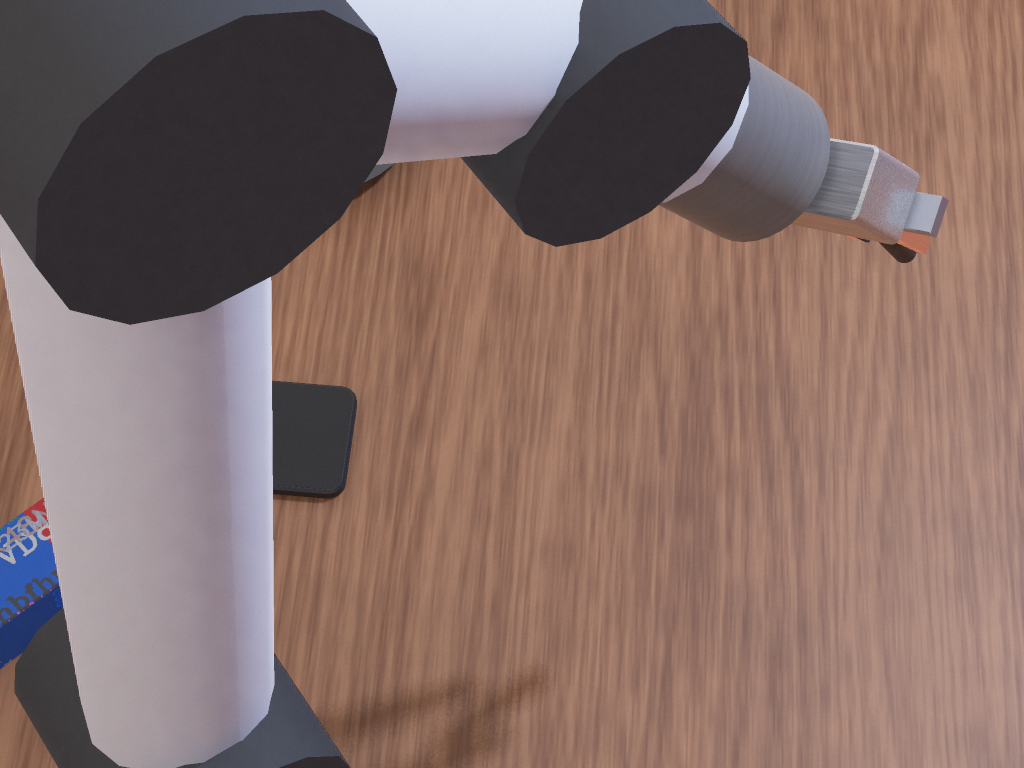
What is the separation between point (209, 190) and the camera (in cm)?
46.8

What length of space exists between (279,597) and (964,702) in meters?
0.359

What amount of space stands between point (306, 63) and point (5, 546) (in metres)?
0.620

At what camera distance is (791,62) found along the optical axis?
126.5cm

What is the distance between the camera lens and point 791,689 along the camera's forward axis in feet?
3.371

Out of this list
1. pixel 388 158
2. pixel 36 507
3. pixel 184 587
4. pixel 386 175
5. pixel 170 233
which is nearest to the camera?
pixel 170 233

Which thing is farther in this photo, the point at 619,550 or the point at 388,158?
the point at 619,550

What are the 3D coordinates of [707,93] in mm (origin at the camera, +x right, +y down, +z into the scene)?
(65, -97, 667)

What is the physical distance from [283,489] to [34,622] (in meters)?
0.149

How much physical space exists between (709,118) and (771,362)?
473 millimetres

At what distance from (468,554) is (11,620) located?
23.8cm

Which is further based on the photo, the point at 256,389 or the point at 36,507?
the point at 36,507

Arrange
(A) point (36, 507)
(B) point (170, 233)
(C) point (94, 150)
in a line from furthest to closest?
(A) point (36, 507), (B) point (170, 233), (C) point (94, 150)

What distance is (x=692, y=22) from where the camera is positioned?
2.071ft

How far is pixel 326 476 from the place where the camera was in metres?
1.079

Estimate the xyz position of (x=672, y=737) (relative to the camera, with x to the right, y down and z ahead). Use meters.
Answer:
(0.081, 0.179, 1.011)

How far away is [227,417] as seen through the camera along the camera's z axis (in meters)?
0.577

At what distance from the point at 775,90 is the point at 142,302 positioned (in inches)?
12.84

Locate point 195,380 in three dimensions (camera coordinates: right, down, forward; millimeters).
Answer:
(-88, -1, 553)

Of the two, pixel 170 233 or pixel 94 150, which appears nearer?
pixel 94 150

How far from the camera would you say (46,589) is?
1.004 metres

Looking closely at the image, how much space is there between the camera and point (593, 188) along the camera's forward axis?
0.669 m

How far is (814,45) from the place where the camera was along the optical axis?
4.179 feet
